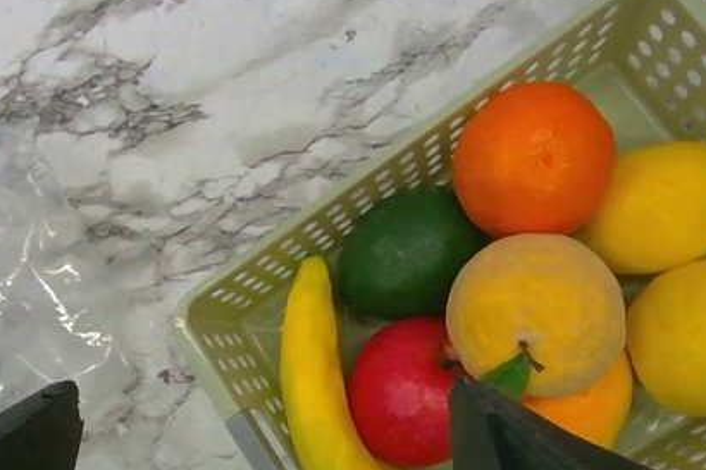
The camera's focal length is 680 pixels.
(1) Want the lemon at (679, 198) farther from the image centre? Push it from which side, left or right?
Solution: left
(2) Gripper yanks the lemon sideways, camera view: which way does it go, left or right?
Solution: left
